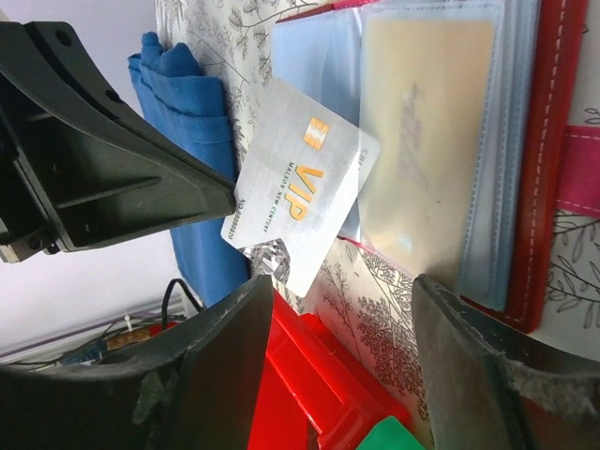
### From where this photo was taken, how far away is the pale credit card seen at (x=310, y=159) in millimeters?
~166 millimeters

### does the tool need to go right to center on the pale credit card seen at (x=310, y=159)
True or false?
false

